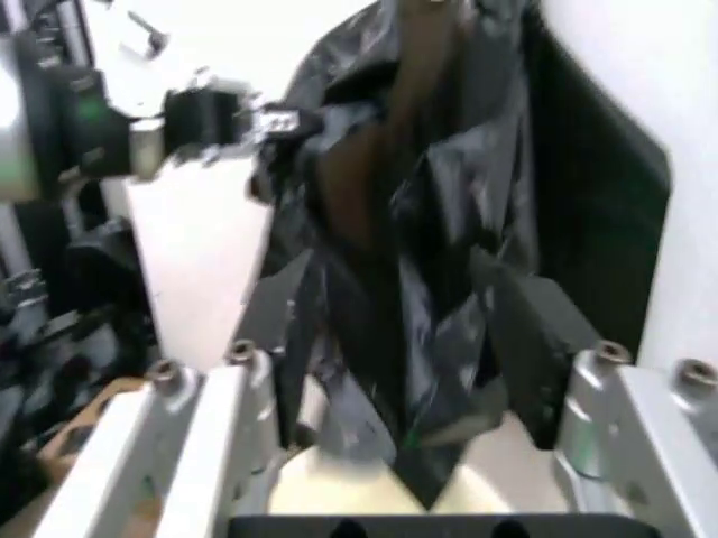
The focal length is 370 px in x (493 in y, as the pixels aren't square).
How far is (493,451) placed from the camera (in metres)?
0.47

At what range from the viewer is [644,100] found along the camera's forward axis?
31.1 centimetres

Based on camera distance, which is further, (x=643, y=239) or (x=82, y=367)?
(x=82, y=367)

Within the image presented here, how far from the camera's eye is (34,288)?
3.297 ft

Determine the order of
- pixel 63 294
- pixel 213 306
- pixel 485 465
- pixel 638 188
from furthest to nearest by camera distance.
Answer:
pixel 63 294
pixel 213 306
pixel 485 465
pixel 638 188

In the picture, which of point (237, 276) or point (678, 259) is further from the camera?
point (237, 276)

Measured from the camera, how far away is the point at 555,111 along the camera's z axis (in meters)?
0.33

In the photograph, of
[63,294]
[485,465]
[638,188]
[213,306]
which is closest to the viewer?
[638,188]

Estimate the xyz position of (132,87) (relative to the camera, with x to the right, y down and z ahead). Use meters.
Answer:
(-0.379, -0.233, 0.620)

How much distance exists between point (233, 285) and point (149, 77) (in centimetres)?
28.6

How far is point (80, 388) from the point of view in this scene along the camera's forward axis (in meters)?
0.82

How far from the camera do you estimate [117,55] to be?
616 millimetres

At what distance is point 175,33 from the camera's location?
538 mm

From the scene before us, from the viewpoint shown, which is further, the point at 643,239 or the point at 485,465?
the point at 485,465

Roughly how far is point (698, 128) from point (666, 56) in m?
0.05

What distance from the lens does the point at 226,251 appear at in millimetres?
613

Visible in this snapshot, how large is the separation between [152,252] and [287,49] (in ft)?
1.50

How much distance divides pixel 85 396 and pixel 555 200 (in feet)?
3.19

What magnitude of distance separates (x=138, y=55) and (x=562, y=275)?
65.9 cm

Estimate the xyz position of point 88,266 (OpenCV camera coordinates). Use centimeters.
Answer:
(-65.9, -0.6, 89.5)

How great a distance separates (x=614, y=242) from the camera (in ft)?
1.09

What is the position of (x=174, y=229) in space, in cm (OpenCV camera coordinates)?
(-33.1, -5.6, 66.8)

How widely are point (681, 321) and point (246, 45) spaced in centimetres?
53.7
